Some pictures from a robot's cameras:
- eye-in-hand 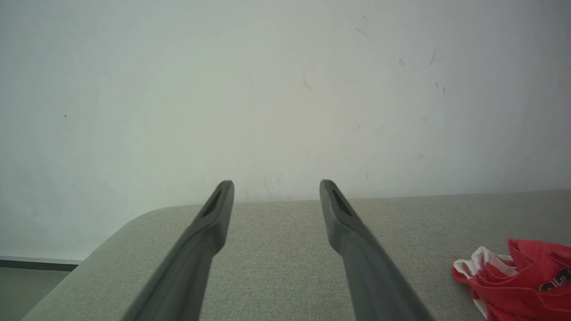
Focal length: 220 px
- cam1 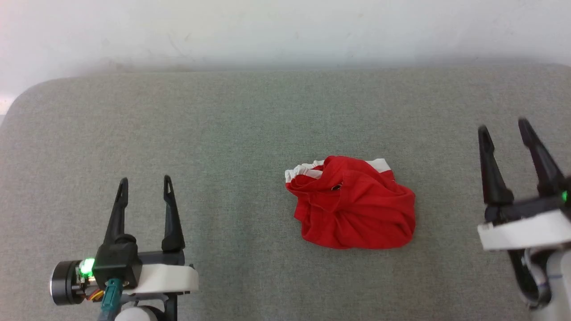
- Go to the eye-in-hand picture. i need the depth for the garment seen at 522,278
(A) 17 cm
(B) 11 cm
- A
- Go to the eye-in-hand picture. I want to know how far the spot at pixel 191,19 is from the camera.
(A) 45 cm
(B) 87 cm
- A
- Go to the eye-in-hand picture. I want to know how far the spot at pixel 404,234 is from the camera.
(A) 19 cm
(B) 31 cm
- B
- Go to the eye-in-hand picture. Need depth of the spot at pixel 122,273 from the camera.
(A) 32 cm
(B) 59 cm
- A
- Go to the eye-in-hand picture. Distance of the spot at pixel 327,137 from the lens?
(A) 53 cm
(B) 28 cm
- A
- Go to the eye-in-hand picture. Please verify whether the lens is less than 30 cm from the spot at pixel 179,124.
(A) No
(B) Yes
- A
